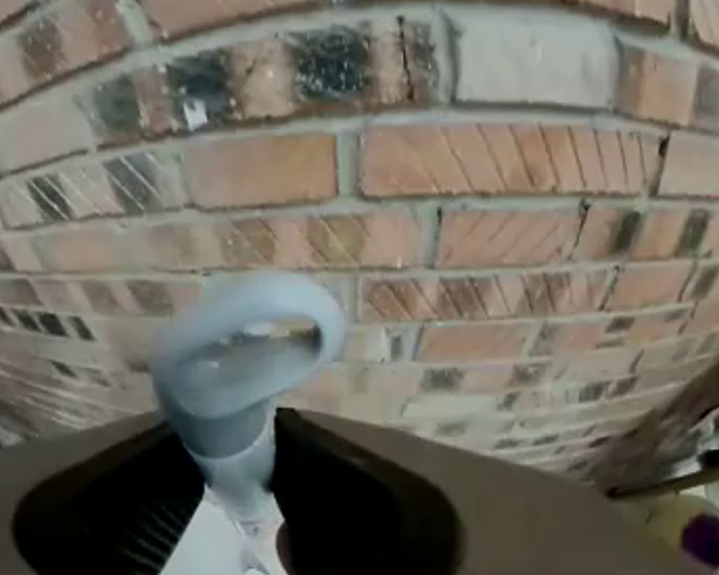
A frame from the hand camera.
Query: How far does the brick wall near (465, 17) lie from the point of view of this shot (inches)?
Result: Around 5.7 in
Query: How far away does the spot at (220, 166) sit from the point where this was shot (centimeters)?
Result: Around 18.7 cm
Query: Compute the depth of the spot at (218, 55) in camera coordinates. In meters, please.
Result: Around 0.142 m
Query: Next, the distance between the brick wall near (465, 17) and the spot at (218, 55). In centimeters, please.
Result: Around 14.2 cm
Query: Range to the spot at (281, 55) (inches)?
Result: Around 5.8 in
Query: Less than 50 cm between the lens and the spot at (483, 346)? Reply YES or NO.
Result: YES
